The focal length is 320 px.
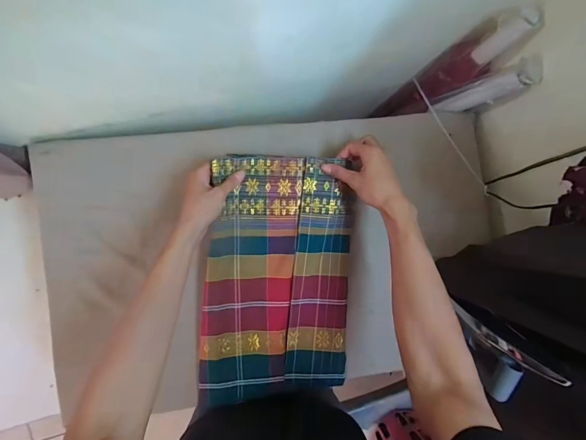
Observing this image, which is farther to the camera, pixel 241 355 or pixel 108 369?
pixel 241 355

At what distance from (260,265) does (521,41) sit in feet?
1.825

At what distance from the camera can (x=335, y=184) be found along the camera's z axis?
1.830 feet

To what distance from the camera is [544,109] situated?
0.655 m

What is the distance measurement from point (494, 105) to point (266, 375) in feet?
2.066

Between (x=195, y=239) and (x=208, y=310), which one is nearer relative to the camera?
(x=195, y=239)

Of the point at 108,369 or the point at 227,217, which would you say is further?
the point at 227,217

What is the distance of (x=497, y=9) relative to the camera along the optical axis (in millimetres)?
483

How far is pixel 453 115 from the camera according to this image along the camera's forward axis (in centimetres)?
63.9

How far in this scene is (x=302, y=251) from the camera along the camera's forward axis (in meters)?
0.560

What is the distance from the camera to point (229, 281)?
55.6 centimetres

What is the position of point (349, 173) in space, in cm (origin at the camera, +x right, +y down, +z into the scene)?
(9.1, -7.5, 52.1)

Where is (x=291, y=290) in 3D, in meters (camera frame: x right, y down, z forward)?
(-0.003, 0.122, 0.565)

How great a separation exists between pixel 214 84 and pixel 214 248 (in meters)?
0.268

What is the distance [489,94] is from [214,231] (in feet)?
1.764

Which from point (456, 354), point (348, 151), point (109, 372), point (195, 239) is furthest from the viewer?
point (348, 151)

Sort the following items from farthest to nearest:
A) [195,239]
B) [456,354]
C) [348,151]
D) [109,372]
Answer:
[348,151] > [195,239] > [456,354] > [109,372]

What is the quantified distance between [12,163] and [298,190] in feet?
1.573

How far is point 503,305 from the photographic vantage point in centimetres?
47.2

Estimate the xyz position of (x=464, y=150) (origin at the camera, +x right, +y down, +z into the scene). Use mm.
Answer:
(344, -138, 651)

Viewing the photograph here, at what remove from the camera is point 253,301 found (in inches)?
22.21

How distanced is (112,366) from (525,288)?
53.5 centimetres

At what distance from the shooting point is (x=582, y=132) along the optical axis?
58.1cm
